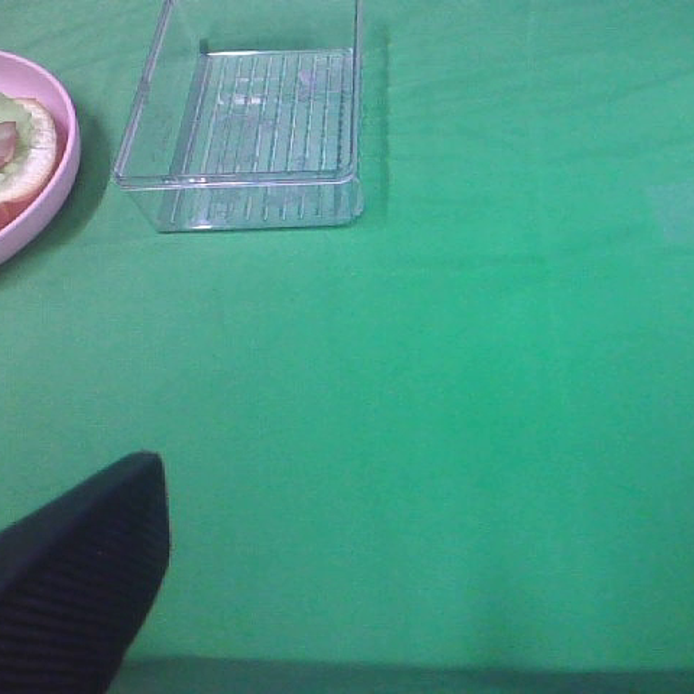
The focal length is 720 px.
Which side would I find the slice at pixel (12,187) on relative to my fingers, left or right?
Left.
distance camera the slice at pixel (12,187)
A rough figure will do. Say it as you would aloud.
Forty-two centimetres.
